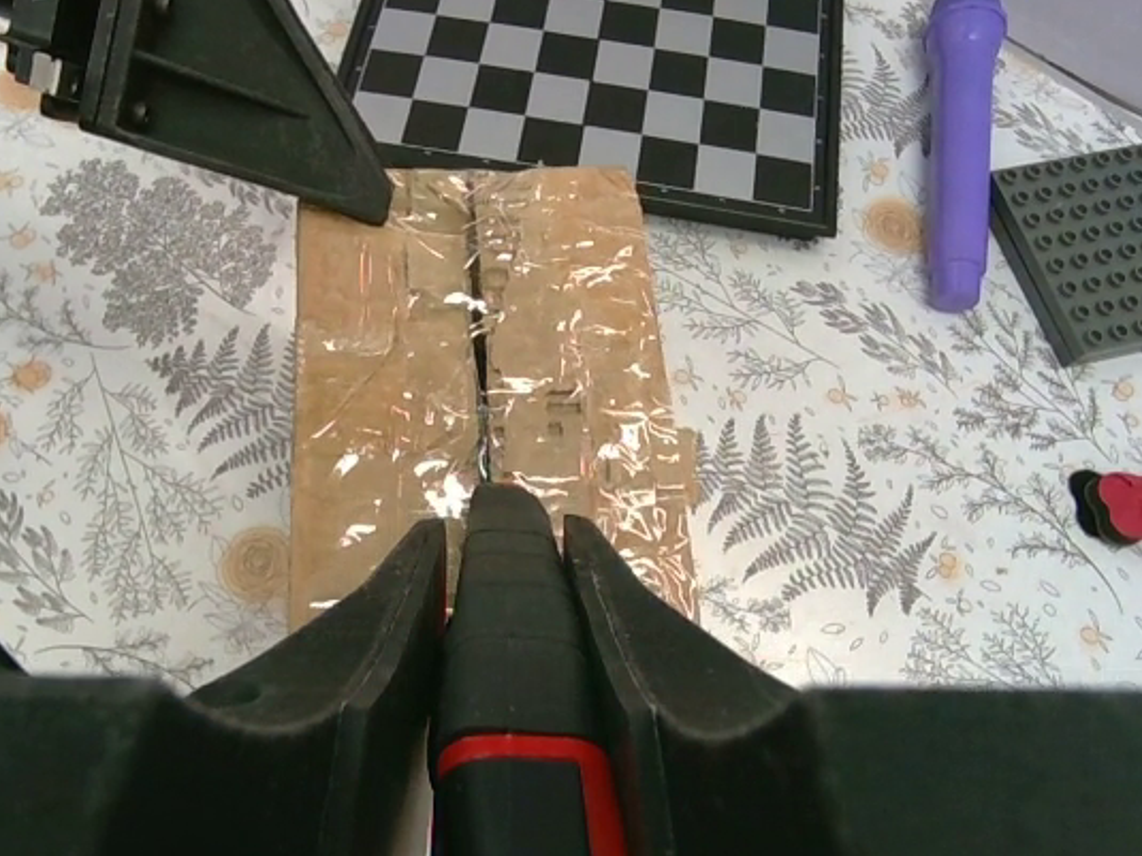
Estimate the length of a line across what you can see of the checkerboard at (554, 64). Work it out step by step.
Physical size ≈ 31.6 cm
Opposite edges: (344, 58), (837, 73)
Size in the image = √((837 − 344)² + (73 − 58)²) = 493 px
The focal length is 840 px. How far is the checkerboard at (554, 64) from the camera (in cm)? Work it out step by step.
Depth = focal length × physical size ÷ size in the image = 840 × 31.6 ÷ 493 = 53.8 cm
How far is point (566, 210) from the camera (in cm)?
25.2
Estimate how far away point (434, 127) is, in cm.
51.1
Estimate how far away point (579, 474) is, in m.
0.22
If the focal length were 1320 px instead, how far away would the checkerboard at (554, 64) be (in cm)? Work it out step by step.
Depth = focal length × physical size ÷ size in the image = 1320 × 31.6 ÷ 493 = 84.6 cm
